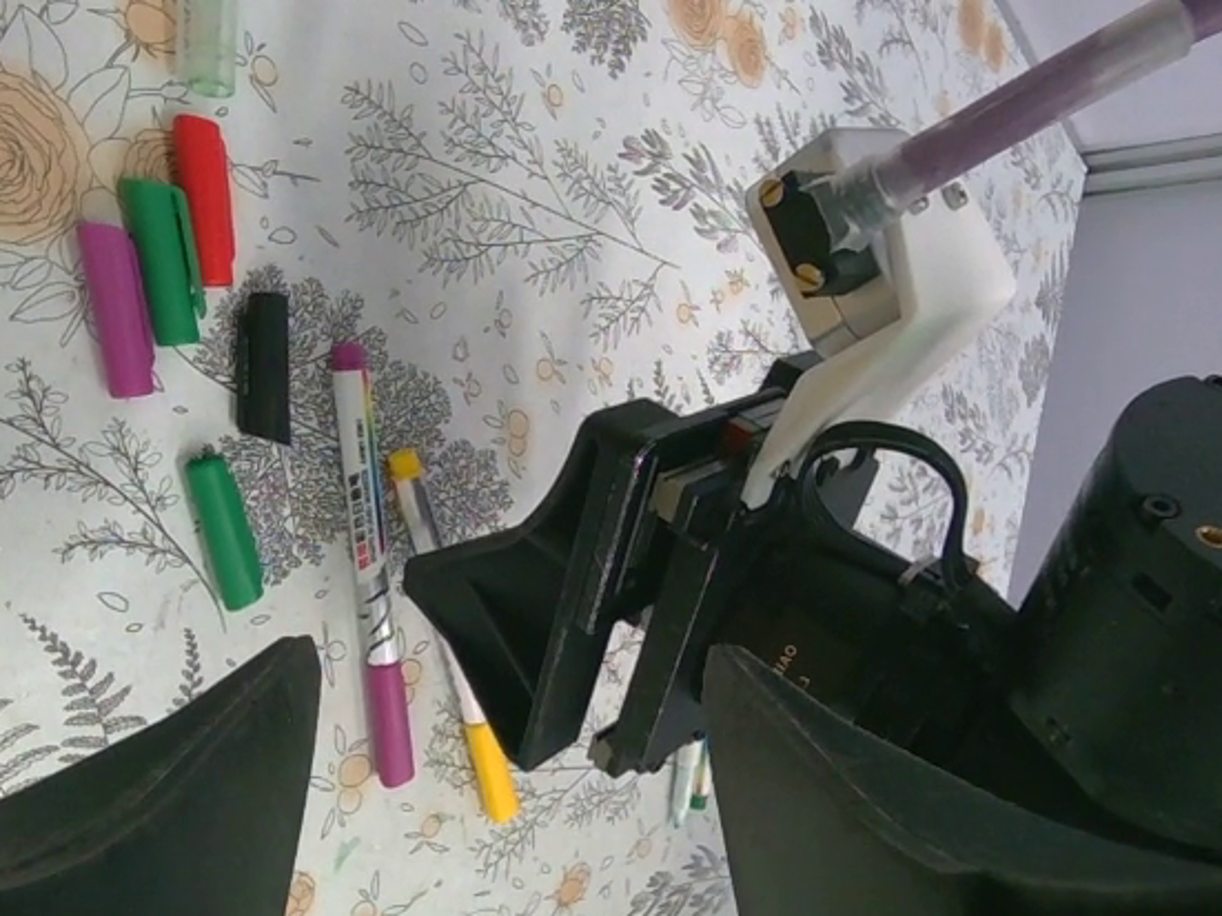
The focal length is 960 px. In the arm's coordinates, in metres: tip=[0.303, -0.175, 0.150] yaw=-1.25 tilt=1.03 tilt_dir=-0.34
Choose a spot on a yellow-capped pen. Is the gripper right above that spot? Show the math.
Yellow-capped pen: at (404, 464)
Where the gripper would land: (128, 562)
Gap right in the image ~ 0.084 m
Gap up in the image ~ 0.023 m
Image right, in the arm's axes = (cos(yaw), sin(yaw)) = (cos(-1.25), sin(-1.25)) = (0.315, -0.949)
Image up, in the arm's axes = (-sin(yaw), cos(yaw)) = (0.949, 0.315)
Move = gap right * image right + gap up * image up = 0.084 * (0.315, -0.949) + 0.023 * (0.949, 0.315) = (0.048, -0.072) m
Target = tip + move = (0.303, -0.175) + (0.048, -0.072) = (0.351, -0.247) m
Distance to move = sqrt(0.048**2 + (-0.072)**2) = 0.087 m
Lined up (within 0.02 m)? 0.087 >= 0.02, so no
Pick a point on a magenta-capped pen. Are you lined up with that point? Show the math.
Magenta-capped pen: at (111, 267)
Where the gripper would land: (128, 562)
Gap right in the image ~ -0.006 m
Gap up in the image ~ 0.074 m
Image right, in the arm's axes = (cos(yaw), sin(yaw)) = (cos(-1.25), sin(-1.25)) = (0.315, -0.949)
Image up, in the arm's axes = (-sin(yaw), cos(yaw)) = (0.949, 0.315)
Move = gap right * image right + gap up * image up = -0.006 * (0.315, -0.949) + 0.074 * (0.949, 0.315) = (0.068, 0.029) m
Target = tip + move = (0.303, -0.175) + (0.068, 0.029) = (0.371, -0.146) m
Distance to move = sqrt(0.068**2 + 0.029**2) = 0.074 m
Lined up (within 0.02 m)? 0.074 >= 0.02, so no
